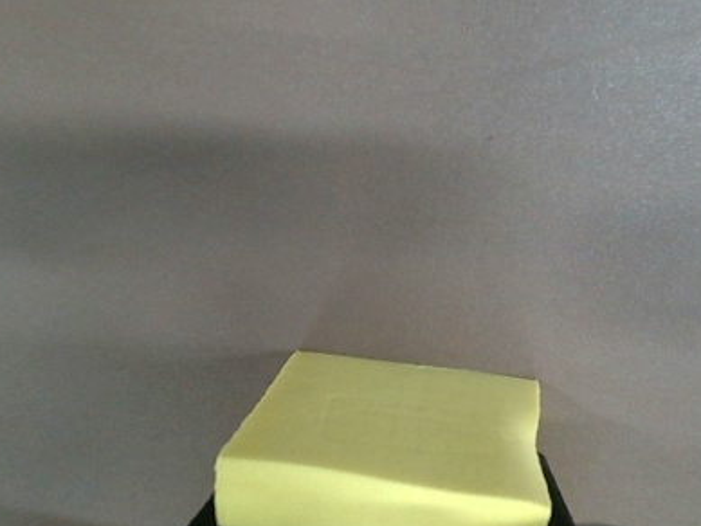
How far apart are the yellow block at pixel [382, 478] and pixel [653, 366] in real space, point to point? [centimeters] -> 8.3 cm.
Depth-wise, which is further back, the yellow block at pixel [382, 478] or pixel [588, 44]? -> Pixel [588, 44].
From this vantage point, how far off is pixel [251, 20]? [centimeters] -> 17.0 cm.
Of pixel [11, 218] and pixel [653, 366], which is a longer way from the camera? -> Pixel [11, 218].
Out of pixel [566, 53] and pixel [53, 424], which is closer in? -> Pixel [566, 53].
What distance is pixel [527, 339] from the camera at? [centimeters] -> 17.1 cm.
